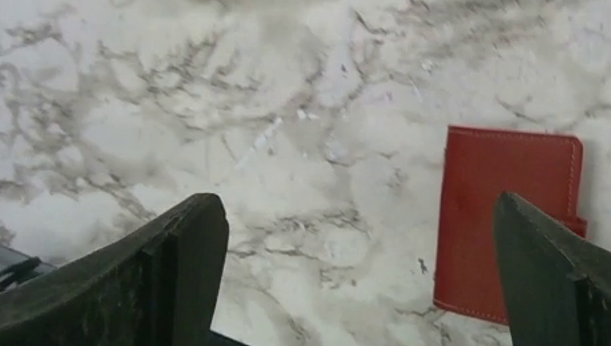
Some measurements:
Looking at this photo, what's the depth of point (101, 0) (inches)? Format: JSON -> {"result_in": 21.0}
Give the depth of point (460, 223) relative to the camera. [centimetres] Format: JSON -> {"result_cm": 32.2}
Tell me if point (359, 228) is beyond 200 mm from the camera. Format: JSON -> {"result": true}
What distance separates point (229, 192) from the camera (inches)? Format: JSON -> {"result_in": 17.8}
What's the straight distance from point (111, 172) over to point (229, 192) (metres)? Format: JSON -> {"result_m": 0.145}
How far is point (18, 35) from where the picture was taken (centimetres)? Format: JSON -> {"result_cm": 62.3}
